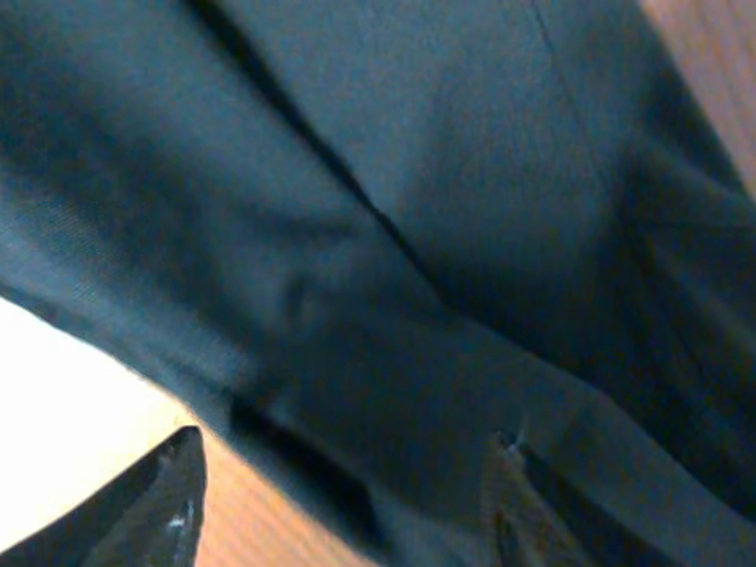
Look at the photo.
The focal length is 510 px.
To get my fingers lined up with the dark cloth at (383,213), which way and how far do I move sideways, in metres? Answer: right 0.009
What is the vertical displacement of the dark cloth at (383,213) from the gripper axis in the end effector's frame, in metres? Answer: up 0.035
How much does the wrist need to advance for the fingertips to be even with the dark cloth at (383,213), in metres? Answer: 0.048
